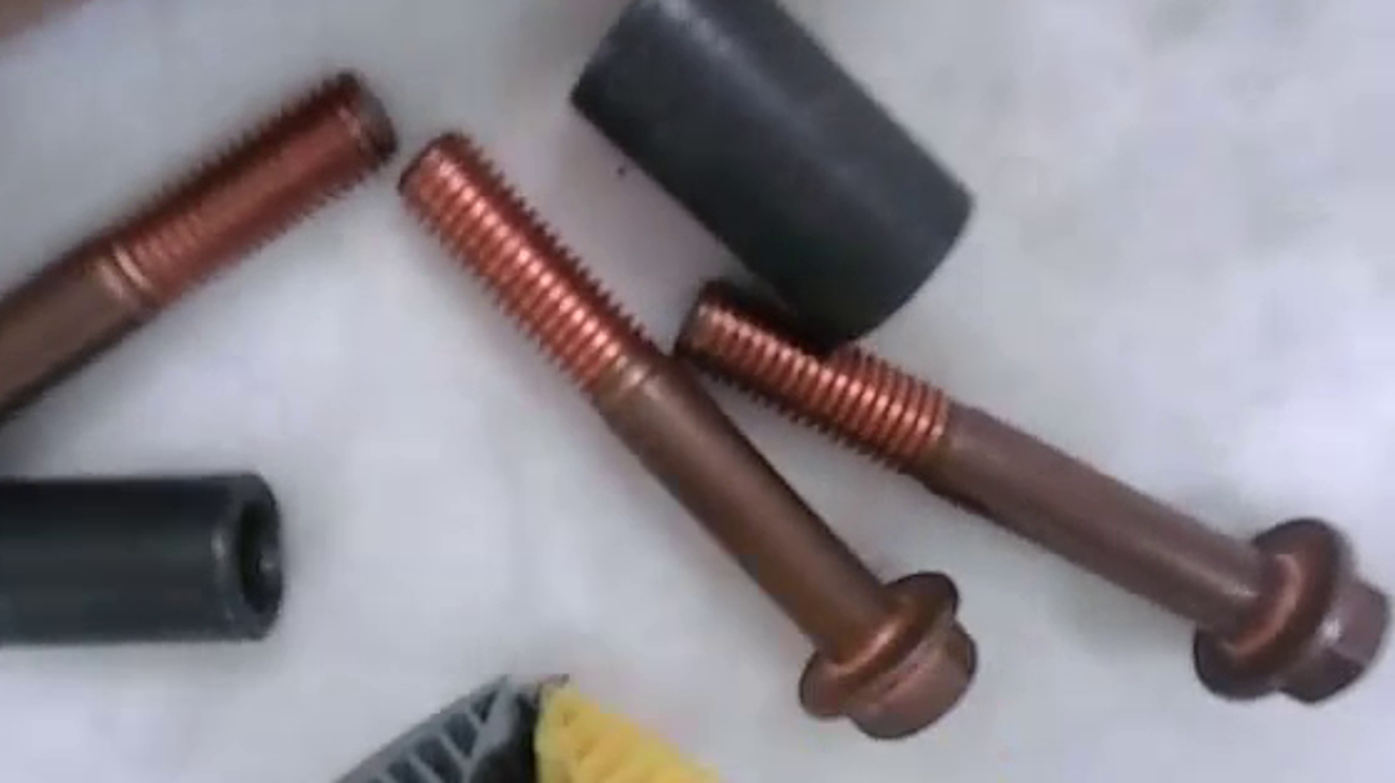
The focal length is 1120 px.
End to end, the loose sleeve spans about 3.8 cm.
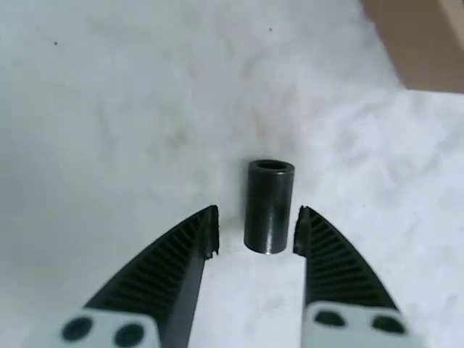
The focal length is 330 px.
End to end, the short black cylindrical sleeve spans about 3.6 cm.
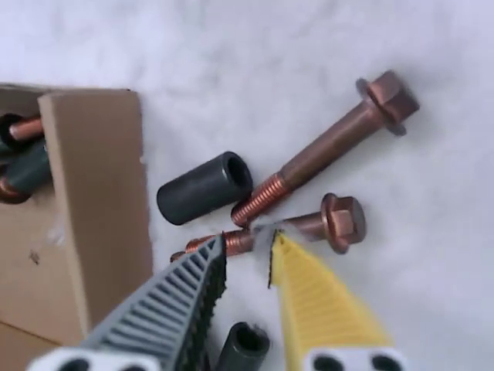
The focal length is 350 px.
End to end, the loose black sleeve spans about 4.1 cm.
